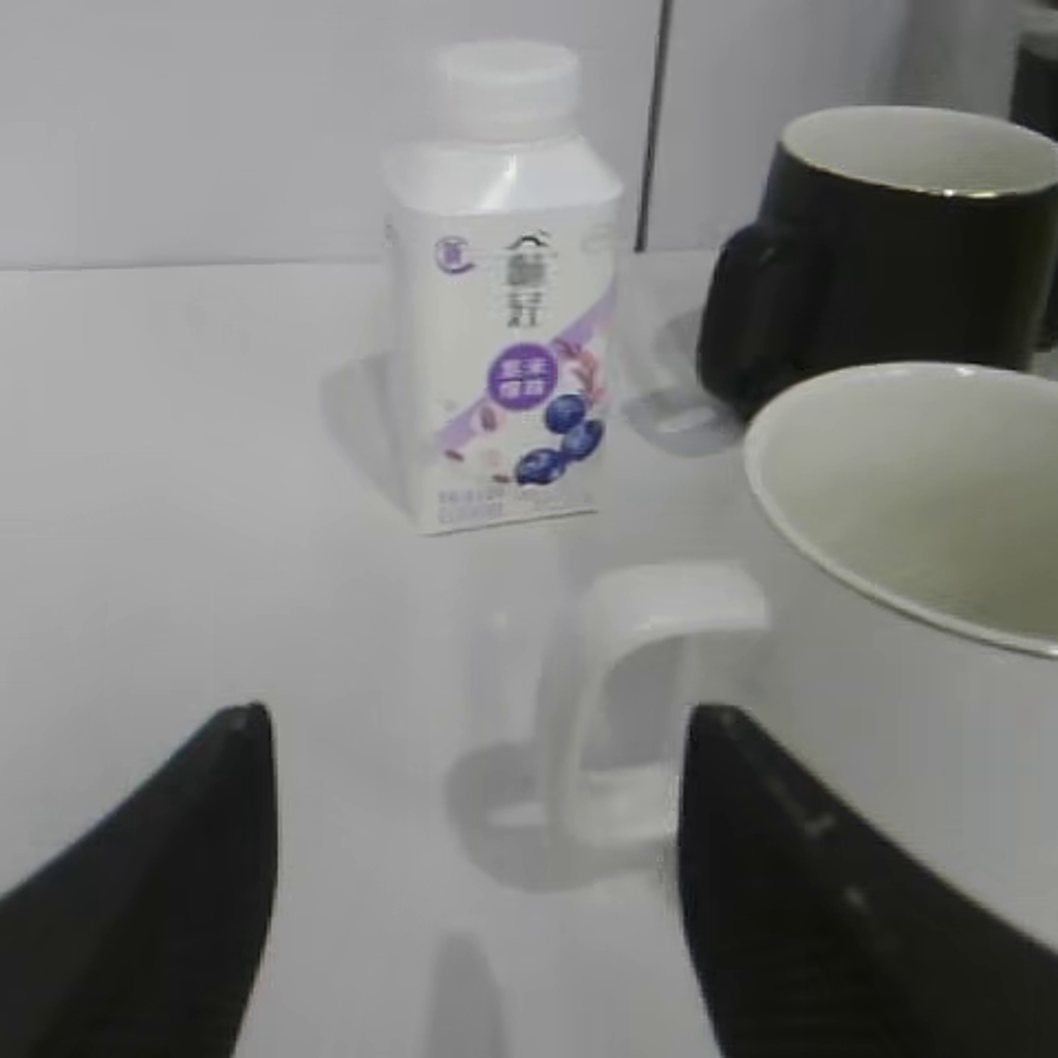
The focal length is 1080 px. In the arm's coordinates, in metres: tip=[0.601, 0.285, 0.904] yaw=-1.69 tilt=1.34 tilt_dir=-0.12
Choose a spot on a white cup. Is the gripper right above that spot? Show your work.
White cup: at (981, 598)
Spot straight below the gripper: below the image
Gap right in the image ≈ 0.102 m
Gap up in the image ≈ 0.084 m
Image right, in the arm's axes = (cos(yaw), sin(yaw)) = (cos(-1.69), sin(-1.69)) = (-0.119, -0.993)
Image up, in the arm's axes = (-sin(yaw), cos(yaw)) = (0.993, -0.119)
Move = gap right × image right + gap up × image up = 0.102 × (-0.119, -0.993) + 0.084 × (0.993, -0.119) = (0.071, -0.111) m
New position = tip + move = (0.601, 0.285) + (0.071, -0.111) = (0.672, 0.174) m
Length of the move = √(0.071² + (-0.111)²) = 0.132 m
Lined up (within 0.02 m)? 0.132 ≥ 0.02, so no
